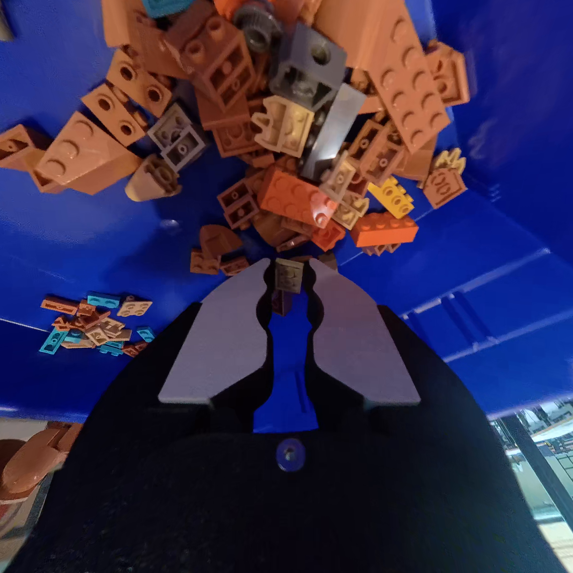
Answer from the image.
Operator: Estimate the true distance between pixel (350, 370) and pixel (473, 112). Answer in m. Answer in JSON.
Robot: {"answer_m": 0.106}
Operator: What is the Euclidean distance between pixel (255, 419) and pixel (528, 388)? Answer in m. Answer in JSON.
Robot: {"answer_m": 0.139}
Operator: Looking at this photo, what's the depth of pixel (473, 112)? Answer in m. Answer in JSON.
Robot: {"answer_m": 0.093}
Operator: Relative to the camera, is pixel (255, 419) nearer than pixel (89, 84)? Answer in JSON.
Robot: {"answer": false}
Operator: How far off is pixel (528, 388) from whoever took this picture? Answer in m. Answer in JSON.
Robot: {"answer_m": 0.096}
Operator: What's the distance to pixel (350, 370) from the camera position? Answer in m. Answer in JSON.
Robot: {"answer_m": 0.071}
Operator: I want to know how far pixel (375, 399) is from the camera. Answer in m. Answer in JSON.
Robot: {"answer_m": 0.064}
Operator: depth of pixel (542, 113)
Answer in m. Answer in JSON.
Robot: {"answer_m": 0.069}
